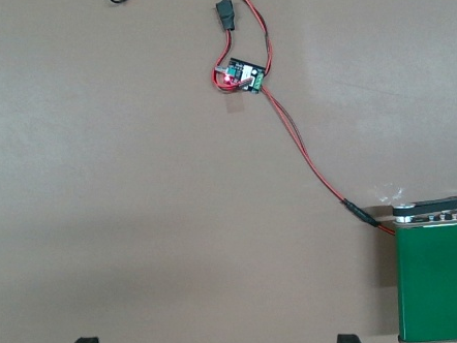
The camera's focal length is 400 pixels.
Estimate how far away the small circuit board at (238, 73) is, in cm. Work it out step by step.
Actual size ≈ 4.9 cm
Edges: (226, 69), (262, 81)
Size in pixels = √((262 − 226)² + (81 − 69)²) = 38 px
Distance = focal length × actual size ÷ size in pixels = 400 × 4.9 ÷ 38 = 51.6 cm
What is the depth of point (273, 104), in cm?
54.2
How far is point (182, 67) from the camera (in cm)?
53.8
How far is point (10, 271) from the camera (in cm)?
57.2
